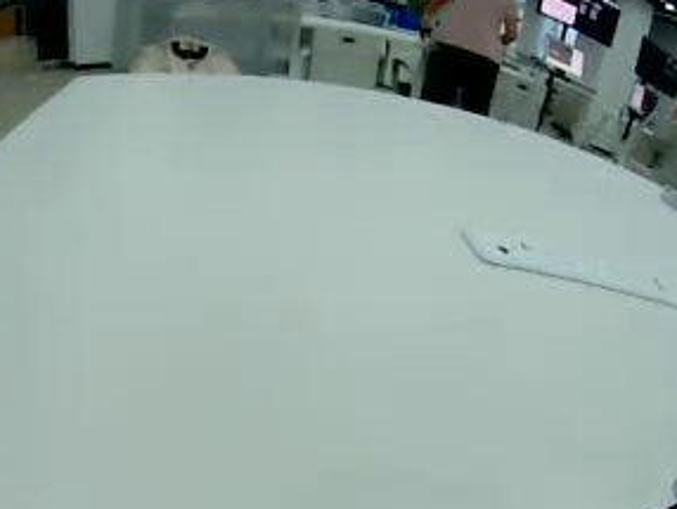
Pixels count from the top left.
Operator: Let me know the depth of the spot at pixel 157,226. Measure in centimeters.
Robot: 33
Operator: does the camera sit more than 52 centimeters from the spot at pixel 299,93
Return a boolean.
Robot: true
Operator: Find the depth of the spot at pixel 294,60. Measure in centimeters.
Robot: 295
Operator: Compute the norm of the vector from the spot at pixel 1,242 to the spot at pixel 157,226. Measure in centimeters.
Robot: 11
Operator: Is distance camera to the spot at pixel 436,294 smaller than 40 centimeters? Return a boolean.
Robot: true
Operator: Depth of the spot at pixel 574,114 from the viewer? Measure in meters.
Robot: 4.06
